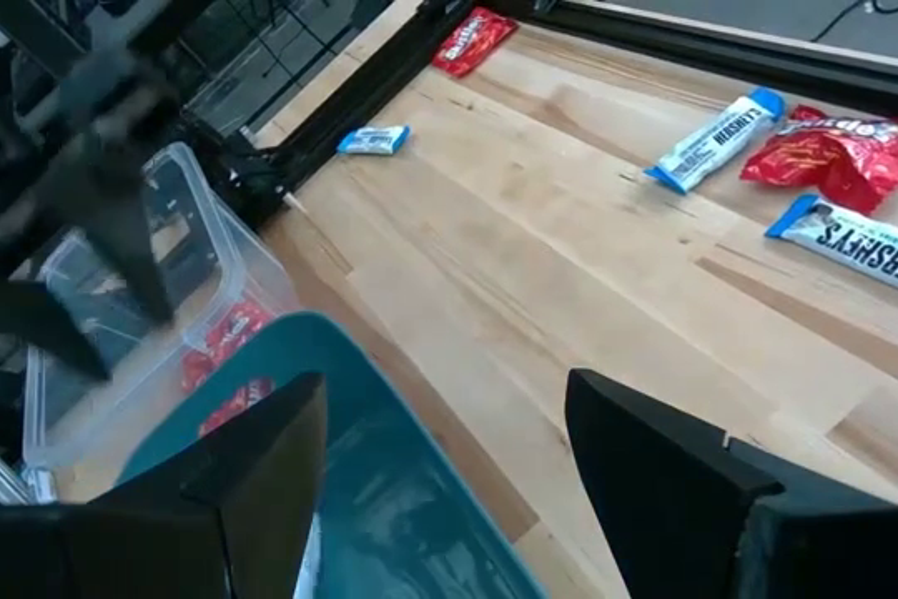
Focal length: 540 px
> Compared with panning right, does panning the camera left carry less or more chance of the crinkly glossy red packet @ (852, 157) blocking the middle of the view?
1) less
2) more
1)
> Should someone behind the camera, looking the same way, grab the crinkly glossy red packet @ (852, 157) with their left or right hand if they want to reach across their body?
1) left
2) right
1)
